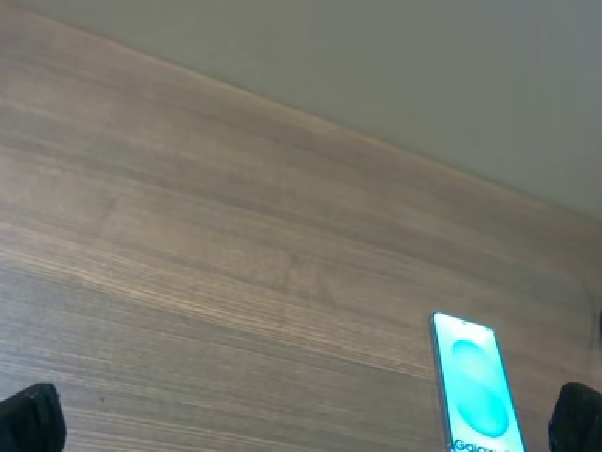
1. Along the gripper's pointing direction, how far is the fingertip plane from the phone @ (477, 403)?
Roughly 24.3 centimeters.
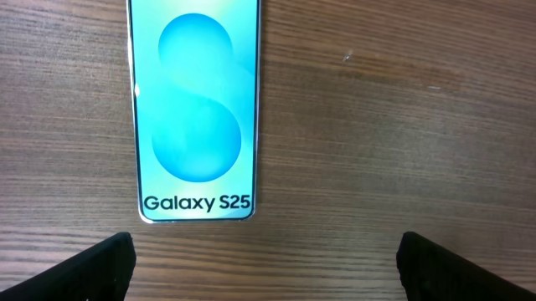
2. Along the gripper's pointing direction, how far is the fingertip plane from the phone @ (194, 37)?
Roughly 9.3 centimeters.
